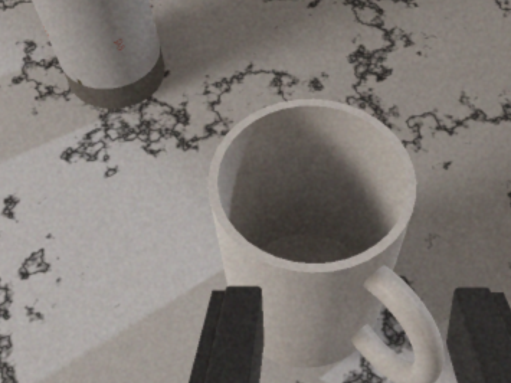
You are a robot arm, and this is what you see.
### Which is closer, the mug or the bottle, to the gripper fingertips?
The mug

### Which is closer, the spot at x=100, y=255 or the spot at x=425, y=49, to the gripper fingertips?
The spot at x=100, y=255

### Please report the distance between the fingertips and the spot at x=300, y=62.
Roughly 24.2 centimetres

